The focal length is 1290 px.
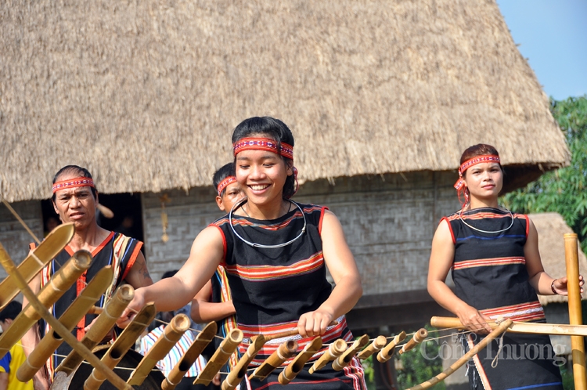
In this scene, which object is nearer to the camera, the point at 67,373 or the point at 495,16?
the point at 67,373

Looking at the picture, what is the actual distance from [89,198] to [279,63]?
844cm

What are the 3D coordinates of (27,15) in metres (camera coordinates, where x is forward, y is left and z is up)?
(14.95, 3.08, 2.08)

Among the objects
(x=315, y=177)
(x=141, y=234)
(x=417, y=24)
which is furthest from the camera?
(x=141, y=234)

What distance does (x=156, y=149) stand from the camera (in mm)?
13695

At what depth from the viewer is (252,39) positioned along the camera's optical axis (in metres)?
15.9

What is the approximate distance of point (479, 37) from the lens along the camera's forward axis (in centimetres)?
1684

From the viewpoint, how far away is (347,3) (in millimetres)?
17078

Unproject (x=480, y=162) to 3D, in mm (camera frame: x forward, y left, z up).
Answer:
(7840, -1140, 197)

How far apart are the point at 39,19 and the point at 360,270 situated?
4.75 m

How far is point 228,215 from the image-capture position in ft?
18.8

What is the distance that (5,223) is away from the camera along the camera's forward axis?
13.9m

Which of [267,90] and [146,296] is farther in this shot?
[267,90]

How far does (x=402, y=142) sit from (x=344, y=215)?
134cm

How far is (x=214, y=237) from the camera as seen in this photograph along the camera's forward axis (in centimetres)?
545

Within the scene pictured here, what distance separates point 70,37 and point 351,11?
396 cm

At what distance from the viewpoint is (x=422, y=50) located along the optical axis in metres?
16.3

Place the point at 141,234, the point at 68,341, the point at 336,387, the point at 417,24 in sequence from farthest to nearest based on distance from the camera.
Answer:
the point at 141,234
the point at 417,24
the point at 336,387
the point at 68,341

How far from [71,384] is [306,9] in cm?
1232

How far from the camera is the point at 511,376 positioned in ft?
23.5

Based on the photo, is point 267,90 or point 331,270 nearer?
point 331,270

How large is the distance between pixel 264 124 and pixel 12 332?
1.80 metres

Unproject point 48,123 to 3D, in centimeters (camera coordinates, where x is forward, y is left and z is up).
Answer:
(1364, 259, 76)
